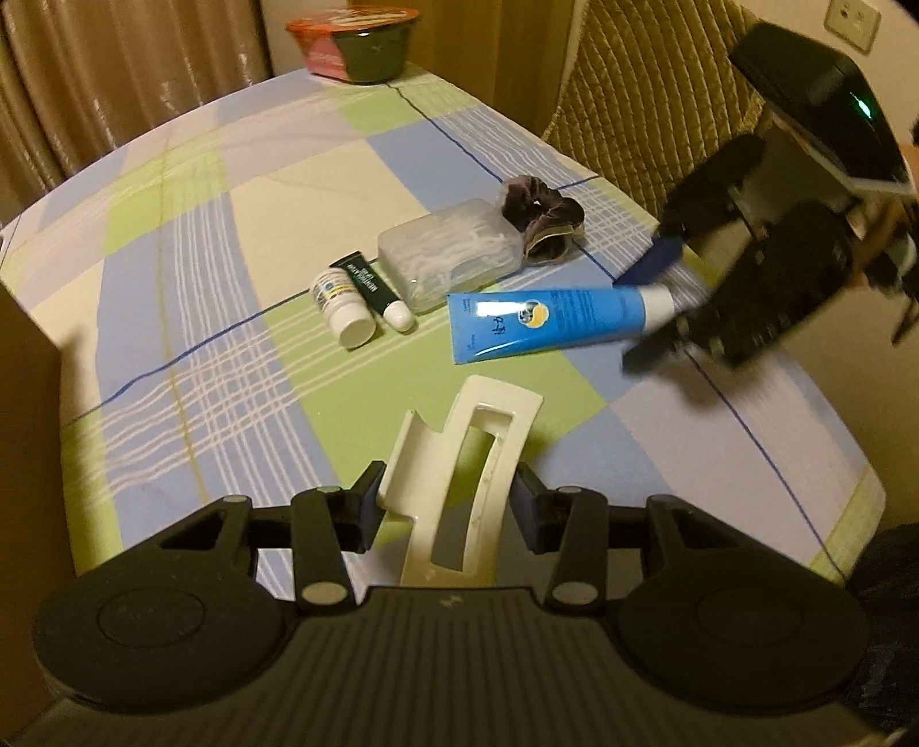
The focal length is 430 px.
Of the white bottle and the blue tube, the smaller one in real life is the white bottle.
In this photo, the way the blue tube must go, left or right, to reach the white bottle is left.
